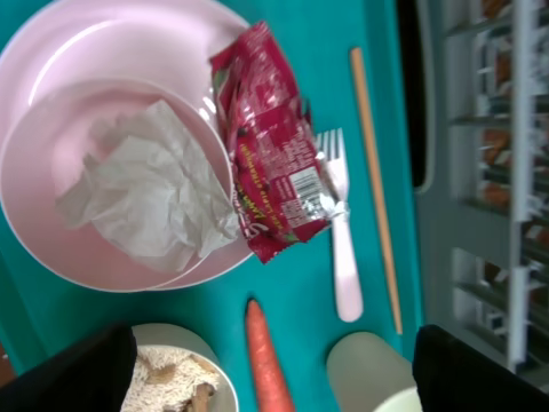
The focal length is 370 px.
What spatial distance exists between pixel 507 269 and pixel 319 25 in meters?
0.193

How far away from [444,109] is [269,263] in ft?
0.529

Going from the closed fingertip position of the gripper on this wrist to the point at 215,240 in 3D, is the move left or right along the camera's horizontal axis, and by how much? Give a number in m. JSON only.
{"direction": "left", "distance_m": 0.031}

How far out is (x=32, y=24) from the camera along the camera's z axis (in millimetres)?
197

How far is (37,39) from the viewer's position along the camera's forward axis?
204 millimetres

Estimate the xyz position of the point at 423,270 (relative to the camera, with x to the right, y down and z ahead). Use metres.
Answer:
(0.120, 0.052, 0.298)

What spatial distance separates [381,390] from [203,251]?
155 millimetres

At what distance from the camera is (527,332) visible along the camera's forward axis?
33.3 cm

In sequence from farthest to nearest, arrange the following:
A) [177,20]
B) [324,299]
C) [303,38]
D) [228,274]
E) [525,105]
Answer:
[324,299] → [228,274] → [303,38] → [177,20] → [525,105]

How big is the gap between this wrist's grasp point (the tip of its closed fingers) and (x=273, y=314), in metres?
0.208

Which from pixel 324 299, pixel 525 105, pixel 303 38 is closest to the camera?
pixel 525 105

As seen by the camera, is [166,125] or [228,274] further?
[228,274]

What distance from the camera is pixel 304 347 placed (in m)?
0.312

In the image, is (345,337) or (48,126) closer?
(48,126)

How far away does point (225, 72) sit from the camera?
22.4cm

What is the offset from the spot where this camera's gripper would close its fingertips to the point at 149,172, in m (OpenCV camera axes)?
(-0.066, -0.052, 0.102)

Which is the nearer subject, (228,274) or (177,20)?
(177,20)

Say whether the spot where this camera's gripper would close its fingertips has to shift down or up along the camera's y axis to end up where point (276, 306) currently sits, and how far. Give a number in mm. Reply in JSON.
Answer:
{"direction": "down", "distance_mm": 46}

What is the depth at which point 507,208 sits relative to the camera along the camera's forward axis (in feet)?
0.691

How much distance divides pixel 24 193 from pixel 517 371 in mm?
323

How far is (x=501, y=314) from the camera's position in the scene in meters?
0.231

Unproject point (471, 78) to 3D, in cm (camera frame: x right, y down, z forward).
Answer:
(11.5, -7.4, 21.5)

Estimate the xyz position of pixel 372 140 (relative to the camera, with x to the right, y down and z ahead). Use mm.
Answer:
(72, -48, 272)

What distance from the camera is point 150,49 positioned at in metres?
0.217

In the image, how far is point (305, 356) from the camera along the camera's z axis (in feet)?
1.031

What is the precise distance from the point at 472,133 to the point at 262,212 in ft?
0.445

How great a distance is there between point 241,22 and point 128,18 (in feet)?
0.208
